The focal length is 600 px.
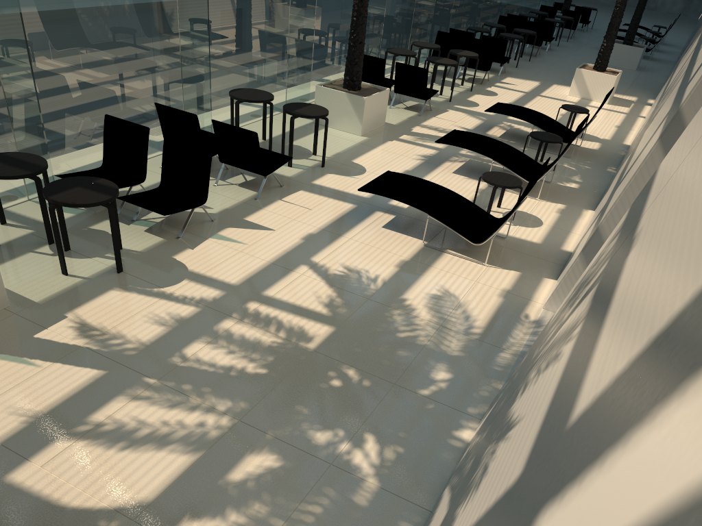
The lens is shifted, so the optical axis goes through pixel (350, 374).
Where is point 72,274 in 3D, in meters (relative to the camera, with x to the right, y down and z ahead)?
(-2.80, -1.00, 6.01)

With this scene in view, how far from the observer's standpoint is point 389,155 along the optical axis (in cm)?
1001

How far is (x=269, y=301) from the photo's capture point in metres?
6.02

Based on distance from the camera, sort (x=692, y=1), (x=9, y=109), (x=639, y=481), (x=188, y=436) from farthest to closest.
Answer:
1. (x=692, y=1)
2. (x=9, y=109)
3. (x=188, y=436)
4. (x=639, y=481)

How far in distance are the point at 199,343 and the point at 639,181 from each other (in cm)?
426

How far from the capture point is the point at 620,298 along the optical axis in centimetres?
205

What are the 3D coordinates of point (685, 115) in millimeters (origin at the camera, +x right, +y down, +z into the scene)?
(2823, -2187, 5049)

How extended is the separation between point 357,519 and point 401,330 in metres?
2.38

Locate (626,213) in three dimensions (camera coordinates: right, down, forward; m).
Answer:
(1.73, -1.01, 3.74)

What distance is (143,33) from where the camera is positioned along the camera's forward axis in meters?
7.76

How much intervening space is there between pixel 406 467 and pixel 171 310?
110 inches

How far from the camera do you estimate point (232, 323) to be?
222 inches

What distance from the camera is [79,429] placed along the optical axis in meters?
4.38

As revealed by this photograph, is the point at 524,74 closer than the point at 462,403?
No

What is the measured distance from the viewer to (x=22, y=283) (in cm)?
578

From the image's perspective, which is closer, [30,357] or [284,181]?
[30,357]

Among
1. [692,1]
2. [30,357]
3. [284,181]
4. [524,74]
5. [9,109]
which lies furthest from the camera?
[692,1]

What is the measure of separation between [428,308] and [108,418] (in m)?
3.34

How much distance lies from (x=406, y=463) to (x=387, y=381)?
3.15 ft

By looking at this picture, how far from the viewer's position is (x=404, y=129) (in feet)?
37.1

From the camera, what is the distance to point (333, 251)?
7039 mm

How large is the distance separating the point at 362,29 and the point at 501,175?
4054mm

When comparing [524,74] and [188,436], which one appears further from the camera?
[524,74]
